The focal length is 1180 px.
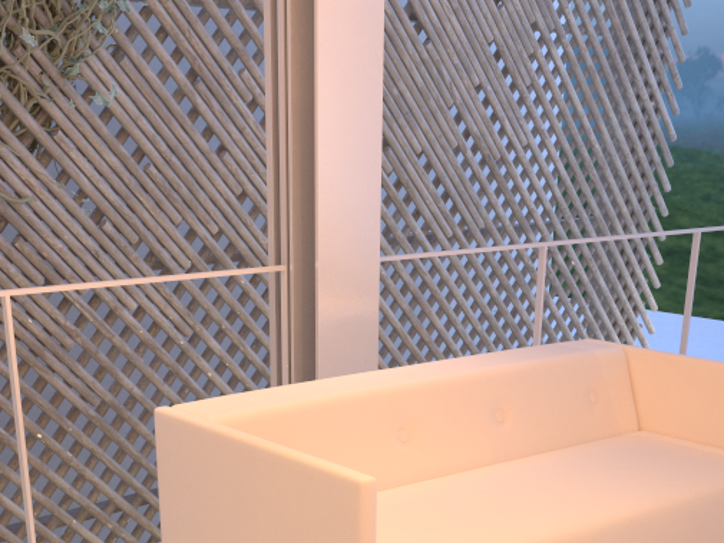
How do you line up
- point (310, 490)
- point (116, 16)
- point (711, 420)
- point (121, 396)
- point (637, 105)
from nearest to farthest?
1. point (310, 490)
2. point (711, 420)
3. point (116, 16)
4. point (121, 396)
5. point (637, 105)

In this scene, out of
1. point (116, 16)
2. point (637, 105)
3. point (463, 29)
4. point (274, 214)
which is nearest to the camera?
point (274, 214)

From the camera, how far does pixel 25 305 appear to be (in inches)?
142

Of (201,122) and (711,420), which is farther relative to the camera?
(201,122)

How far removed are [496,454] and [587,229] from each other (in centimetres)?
376

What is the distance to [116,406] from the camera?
12.6ft

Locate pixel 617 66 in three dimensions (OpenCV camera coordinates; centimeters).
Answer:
(110, -83, 568)

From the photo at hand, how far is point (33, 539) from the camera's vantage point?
2043mm

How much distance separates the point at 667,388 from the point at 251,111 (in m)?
2.35

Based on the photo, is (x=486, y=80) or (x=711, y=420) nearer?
(x=711, y=420)

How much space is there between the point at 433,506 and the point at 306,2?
994 millimetres

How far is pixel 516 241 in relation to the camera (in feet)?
17.4

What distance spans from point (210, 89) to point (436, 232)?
47.9 inches

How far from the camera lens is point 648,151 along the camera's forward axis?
19.6 feet

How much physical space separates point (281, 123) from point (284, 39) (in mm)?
138

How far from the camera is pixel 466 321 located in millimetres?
5203

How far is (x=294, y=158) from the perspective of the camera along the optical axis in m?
2.32

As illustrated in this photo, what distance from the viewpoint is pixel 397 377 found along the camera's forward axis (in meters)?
1.99

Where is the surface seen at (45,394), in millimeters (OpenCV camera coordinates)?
(-1376, 522, 5174)

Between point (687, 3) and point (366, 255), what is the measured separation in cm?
410

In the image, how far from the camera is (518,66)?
17.0ft

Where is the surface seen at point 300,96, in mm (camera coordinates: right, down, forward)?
(-113, -294, 2321)

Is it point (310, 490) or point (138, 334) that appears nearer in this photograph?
point (310, 490)
